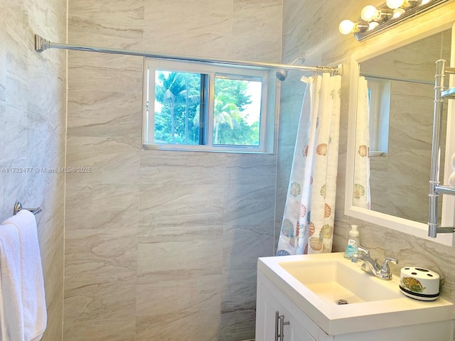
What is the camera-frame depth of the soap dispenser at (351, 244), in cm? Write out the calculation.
Opposite edges: (356, 224), (349, 259)
Actual size across the line of sight ≈ 16.9 cm
Apparent size = √((356 - 349)² + (259 - 224)²) = 36 px
Focal length ≈ 300 px
Depth = focal length × actual size / apparent size = 300 × 16.9 / 36 = 140.8 cm
